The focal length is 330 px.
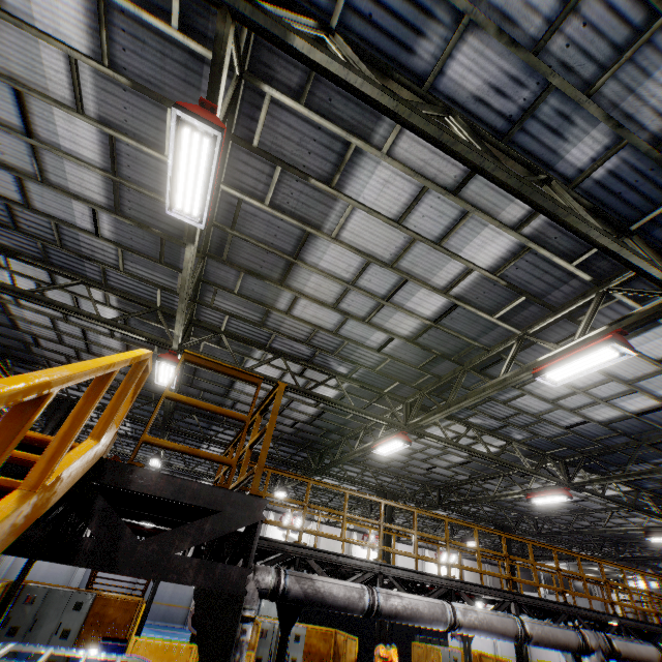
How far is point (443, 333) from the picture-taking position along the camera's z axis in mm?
8625

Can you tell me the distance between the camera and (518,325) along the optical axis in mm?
7980

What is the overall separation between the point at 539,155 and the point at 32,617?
1823cm

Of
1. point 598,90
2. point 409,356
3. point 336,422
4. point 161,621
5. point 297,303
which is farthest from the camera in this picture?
point 161,621

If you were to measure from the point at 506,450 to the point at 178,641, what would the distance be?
13653 mm

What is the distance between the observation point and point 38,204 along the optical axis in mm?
7242

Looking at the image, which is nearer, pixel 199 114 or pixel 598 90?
pixel 199 114

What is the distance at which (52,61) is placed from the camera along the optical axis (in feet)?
16.5

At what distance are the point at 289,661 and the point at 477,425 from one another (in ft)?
37.9

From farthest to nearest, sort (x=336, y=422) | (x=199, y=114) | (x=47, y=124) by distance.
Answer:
(x=336, y=422) → (x=47, y=124) → (x=199, y=114)

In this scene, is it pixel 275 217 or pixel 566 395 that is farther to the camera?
pixel 566 395

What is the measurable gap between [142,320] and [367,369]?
7.10m

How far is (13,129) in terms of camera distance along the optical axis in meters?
5.93

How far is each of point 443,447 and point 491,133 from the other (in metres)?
12.9

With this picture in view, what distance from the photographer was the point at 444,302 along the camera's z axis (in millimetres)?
7754

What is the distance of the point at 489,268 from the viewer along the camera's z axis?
6809 mm

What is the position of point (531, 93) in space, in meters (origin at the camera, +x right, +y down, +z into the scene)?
(2.71, -3.21, 4.48)

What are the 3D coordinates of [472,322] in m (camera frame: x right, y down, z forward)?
(3.47, -0.22, 8.13)

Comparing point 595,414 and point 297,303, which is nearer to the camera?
point 297,303

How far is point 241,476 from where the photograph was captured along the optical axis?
4371 millimetres

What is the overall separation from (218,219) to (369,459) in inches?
568

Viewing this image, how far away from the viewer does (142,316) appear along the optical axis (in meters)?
10.1

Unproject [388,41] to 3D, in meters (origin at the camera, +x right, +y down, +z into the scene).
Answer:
(0.74, -3.74, 4.28)
